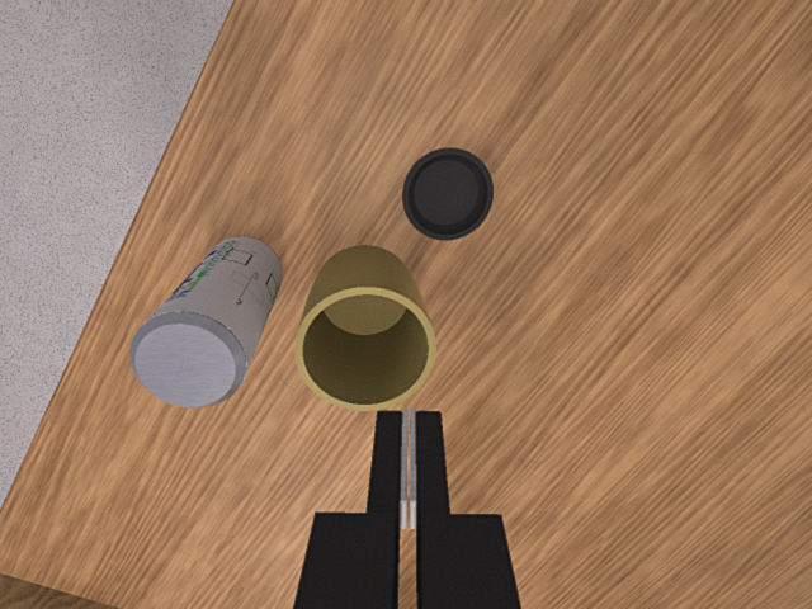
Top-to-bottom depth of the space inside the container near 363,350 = 0.087 metres
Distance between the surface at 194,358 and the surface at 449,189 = 0.199 metres
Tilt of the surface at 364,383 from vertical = 1°
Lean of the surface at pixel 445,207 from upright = 90°
